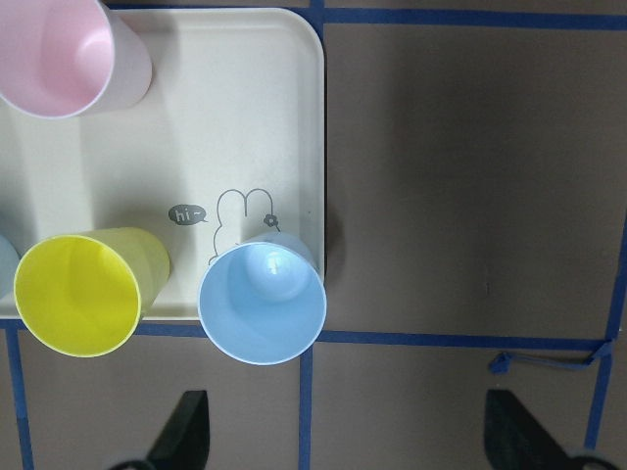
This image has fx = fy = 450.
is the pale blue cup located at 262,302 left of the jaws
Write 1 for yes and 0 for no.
1

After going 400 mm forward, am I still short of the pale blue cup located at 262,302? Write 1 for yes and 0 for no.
0

